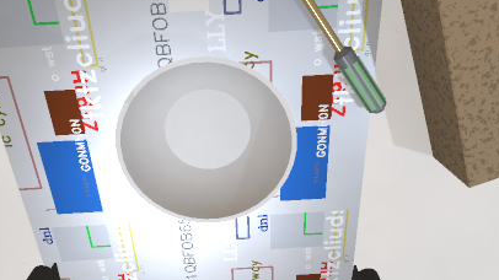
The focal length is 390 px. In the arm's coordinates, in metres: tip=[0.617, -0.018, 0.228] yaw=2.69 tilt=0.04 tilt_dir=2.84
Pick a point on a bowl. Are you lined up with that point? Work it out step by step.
Bowl: at (205, 139)
Going straight down, the gripper lands at: (211, 123)
Error right in the picture ≈ -0.004 m
Error up in the picture ≈ -0.011 m
Picture right, in the arm's axes = (cos(yaw), sin(yaw)) = (cos(2.69), sin(2.69)) = (-0.900, 0.436)
Picture up, in the arm's axes = (-sin(yaw), cos(yaw)) = (-0.436, -0.900)
Move = error right × picture right + error up × picture up = -0.004 × (-0.900, 0.436) + (-0.011) × (-0.436, -0.900) = (0.008, 0.008) m
Target = tip + move = (0.617, -0.018) + (0.008, 0.008) = (0.625, -0.010) m
Length of the move = √(0.008² + 0.008²) = 0.011 m
Lined up (within 0.02 m)? 0.011 < 0.02, so yes
